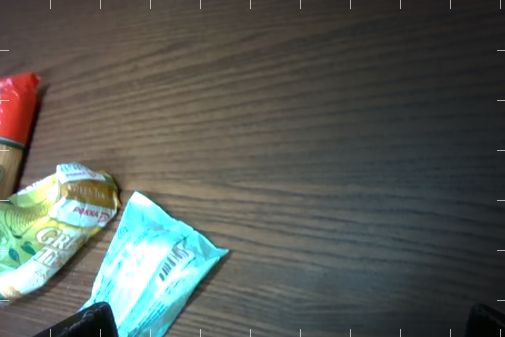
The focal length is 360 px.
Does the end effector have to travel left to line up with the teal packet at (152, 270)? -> yes
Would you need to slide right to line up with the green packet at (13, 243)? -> no
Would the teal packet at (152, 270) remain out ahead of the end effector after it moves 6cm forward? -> yes
